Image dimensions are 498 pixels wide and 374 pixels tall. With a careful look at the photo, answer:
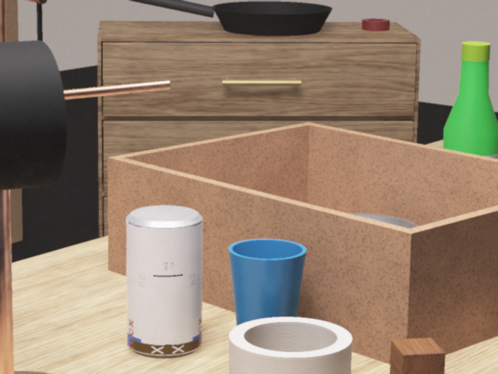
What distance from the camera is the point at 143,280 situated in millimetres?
1258

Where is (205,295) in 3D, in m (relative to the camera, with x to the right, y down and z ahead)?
(-0.043, 0.105, 1.428)

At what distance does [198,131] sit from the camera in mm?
2832

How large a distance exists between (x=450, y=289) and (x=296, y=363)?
0.662 ft

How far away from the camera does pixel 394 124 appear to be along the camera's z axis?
286.0 centimetres

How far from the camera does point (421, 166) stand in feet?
5.20

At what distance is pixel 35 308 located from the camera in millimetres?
1405

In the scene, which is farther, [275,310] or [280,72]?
[280,72]

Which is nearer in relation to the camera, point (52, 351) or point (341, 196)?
point (52, 351)

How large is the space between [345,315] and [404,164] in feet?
1.13

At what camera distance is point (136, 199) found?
148.1 cm

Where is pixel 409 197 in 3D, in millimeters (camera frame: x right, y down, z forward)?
(175, 11, 1603)

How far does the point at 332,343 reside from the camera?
1.21 m

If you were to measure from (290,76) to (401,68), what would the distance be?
214mm

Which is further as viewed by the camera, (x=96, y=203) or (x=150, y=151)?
(x=96, y=203)

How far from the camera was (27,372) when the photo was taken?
3.921ft

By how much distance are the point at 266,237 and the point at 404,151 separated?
0.30 m
